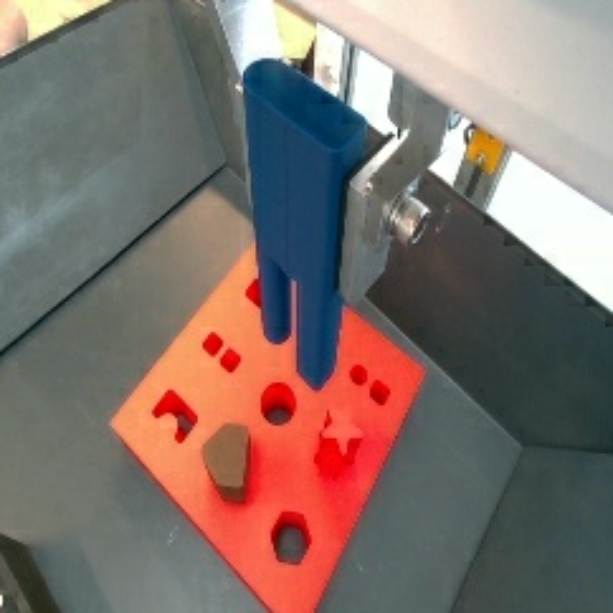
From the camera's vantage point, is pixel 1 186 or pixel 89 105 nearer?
pixel 1 186

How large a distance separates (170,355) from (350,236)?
0.338m

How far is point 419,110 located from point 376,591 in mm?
370

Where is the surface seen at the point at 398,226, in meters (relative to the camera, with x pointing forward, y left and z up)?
(0.109, -0.025, 0.016)

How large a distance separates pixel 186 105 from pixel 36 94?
18.7 centimetres

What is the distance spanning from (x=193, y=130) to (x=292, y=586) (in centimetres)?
47.3

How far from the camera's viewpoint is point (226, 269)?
1.728 ft

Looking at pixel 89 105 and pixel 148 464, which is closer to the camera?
pixel 148 464

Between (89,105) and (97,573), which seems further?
(89,105)

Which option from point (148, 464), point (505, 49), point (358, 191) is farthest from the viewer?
point (148, 464)

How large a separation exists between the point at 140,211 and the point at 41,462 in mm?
263

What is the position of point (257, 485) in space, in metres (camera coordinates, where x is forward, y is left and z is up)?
(0.363, 0.046, -0.124)

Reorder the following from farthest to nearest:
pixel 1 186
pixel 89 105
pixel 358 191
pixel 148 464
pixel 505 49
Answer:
pixel 89 105 > pixel 1 186 > pixel 148 464 > pixel 358 191 > pixel 505 49

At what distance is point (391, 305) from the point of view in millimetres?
502

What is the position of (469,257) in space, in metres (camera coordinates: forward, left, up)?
(0.418, -0.171, 0.039)

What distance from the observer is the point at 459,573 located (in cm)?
38.9

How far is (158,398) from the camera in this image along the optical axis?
1.285 feet

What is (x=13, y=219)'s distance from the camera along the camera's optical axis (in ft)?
1.495

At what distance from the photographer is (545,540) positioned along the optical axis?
36.5 centimetres

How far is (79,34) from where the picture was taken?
0.489m

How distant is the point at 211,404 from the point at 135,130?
32.2 cm

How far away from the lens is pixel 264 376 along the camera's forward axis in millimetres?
410

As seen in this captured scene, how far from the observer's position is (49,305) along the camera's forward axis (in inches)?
18.78
